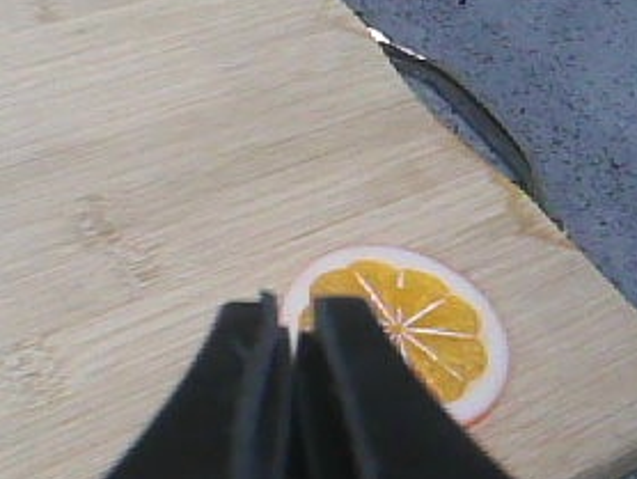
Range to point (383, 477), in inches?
3.4in.

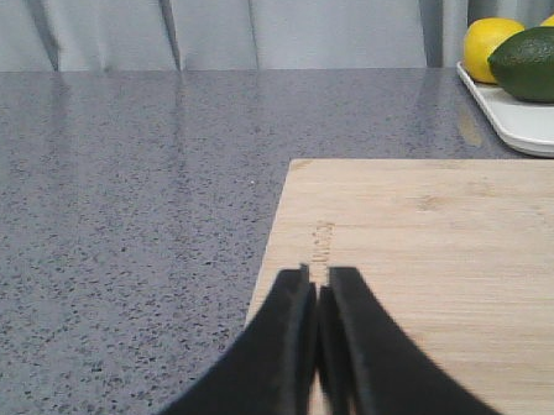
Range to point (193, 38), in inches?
26.3in.

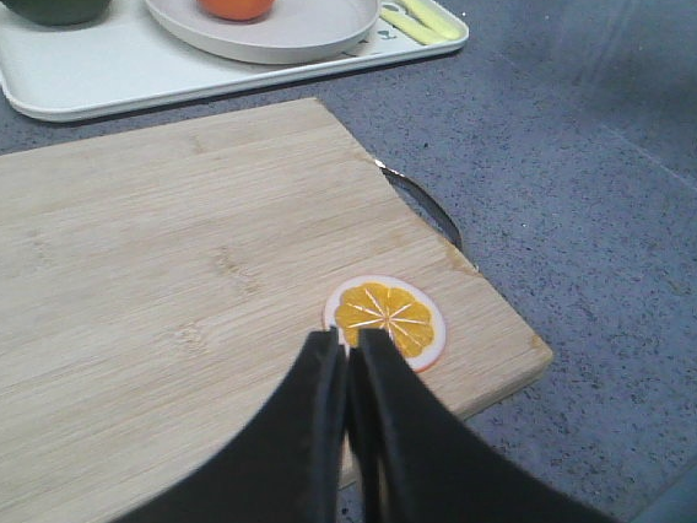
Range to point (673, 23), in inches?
25.5in.

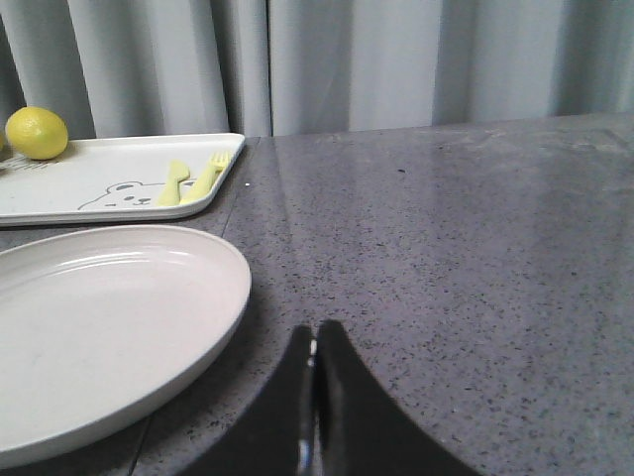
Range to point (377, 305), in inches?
11.4in.

